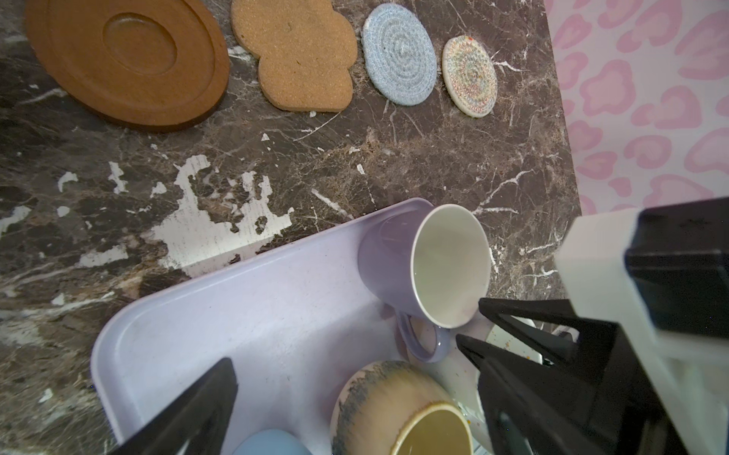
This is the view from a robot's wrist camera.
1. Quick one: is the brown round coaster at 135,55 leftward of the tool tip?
yes
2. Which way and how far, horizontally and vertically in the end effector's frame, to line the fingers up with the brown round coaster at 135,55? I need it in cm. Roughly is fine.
left 15 / up 11
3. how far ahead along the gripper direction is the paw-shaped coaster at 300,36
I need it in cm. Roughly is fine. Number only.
22
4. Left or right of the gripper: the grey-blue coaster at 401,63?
right
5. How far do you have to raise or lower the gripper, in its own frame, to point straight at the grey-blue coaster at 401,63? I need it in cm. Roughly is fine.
up 11
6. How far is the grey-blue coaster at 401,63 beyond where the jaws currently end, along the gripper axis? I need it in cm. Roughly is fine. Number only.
27
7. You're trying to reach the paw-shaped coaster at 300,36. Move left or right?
left
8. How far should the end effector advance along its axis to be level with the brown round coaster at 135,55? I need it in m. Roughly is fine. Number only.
0.15
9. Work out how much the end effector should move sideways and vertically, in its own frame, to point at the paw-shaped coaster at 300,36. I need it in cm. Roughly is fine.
left 5 / up 13
